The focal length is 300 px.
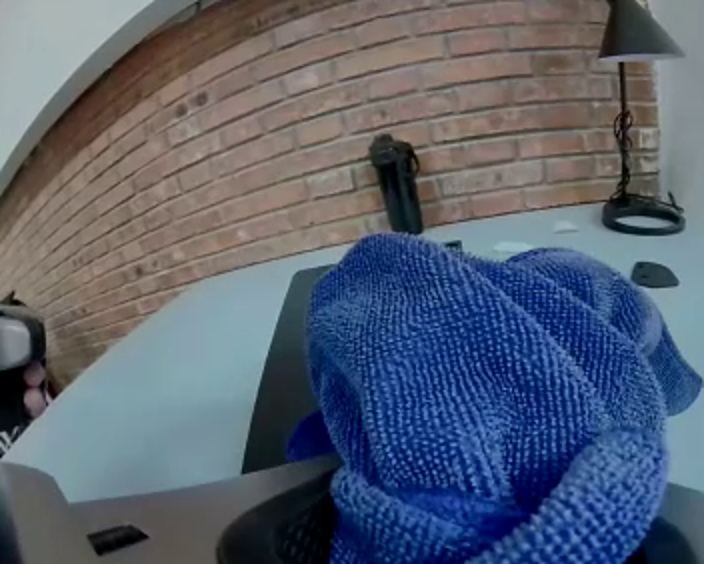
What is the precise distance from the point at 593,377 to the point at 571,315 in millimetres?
15

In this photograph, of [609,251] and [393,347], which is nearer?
[393,347]

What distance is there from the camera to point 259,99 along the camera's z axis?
680 mm

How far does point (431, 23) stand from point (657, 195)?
656 mm

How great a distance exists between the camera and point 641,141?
0.437m

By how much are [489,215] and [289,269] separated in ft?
1.517

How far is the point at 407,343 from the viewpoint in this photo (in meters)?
0.062

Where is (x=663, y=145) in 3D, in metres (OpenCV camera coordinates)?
(0.658, -0.337, 0.405)

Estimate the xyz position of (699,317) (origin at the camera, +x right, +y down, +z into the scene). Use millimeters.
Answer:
(294, 28, 146)

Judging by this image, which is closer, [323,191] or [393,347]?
[393,347]

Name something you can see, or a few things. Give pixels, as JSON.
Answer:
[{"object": "blue cloth", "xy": [495, 429]}]

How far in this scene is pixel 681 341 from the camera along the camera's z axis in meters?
0.140

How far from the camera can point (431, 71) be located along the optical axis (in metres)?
0.549

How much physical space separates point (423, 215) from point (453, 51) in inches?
14.21

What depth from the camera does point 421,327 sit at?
0.210 ft

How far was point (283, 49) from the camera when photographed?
621 millimetres

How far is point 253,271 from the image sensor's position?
790mm

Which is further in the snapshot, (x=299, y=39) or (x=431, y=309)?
(x=299, y=39)
